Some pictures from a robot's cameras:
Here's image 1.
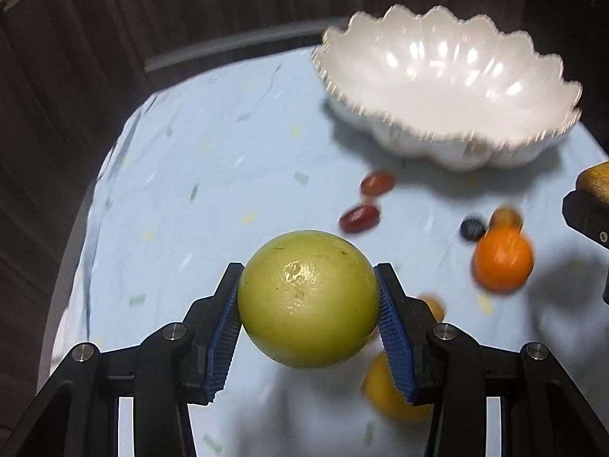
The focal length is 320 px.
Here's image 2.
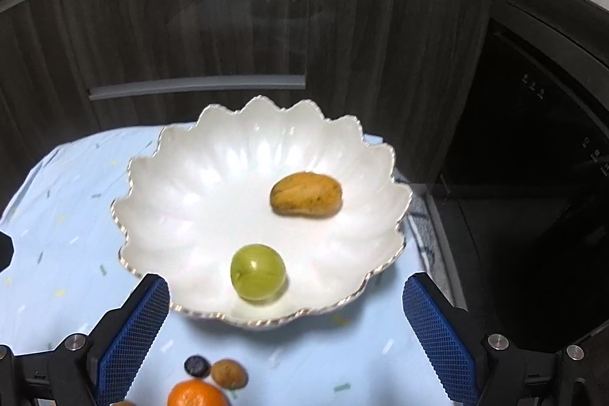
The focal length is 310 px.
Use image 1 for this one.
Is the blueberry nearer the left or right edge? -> Right
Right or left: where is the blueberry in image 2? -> Left
